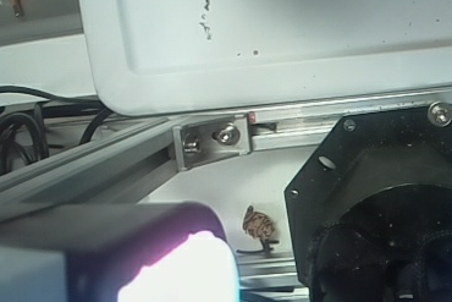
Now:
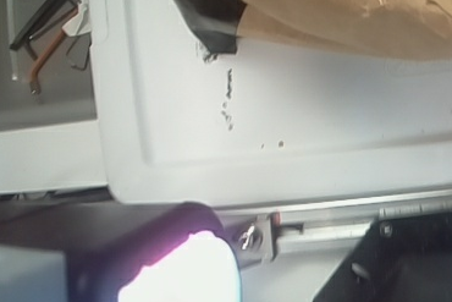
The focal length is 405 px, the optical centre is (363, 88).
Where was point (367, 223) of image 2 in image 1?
[333, 121]
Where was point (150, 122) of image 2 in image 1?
[134, 32]
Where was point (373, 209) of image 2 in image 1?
[338, 109]
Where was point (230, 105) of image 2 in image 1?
[208, 17]
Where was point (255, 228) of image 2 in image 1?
[234, 127]
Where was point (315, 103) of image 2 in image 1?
[287, 15]
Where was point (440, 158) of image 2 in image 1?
[398, 65]
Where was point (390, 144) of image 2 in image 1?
[354, 53]
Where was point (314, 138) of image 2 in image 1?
[285, 47]
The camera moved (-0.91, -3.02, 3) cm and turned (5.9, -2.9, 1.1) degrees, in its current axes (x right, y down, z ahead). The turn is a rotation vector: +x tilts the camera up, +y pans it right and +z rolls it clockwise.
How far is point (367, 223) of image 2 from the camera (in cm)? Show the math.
In image 1: (333, 121)
Lens distortion: small
Corrected for the turn = (333, 121) rotated by (-5.9, 2.9, -1.1) degrees = (354, 164)
Shift in y = 164 − 223 = -59 px
Pixels from centre = 164 − 88 = 76 px
Depth = (focal length × move down − pixels from centre × move ahead) / shift = (405 × (-3.02) − 76 × 3) / (-59) = (-1223.1 − 228) / (-59) = -1451.1 / (-59) = 24.6 cm
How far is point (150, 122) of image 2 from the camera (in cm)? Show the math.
In image 1: (134, 32)
Lens distortion: too large to triangulate
Depth by eye ≈ 26.4 cm
